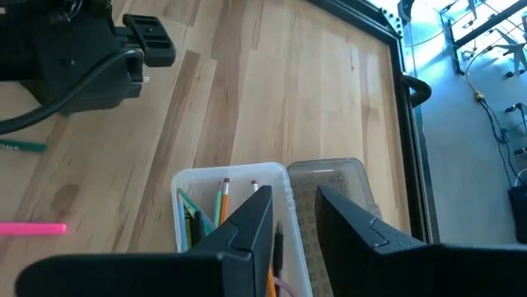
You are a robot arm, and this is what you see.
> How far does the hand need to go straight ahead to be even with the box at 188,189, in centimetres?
16.2
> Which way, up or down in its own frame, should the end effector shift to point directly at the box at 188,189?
down
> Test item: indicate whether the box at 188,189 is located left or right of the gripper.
left
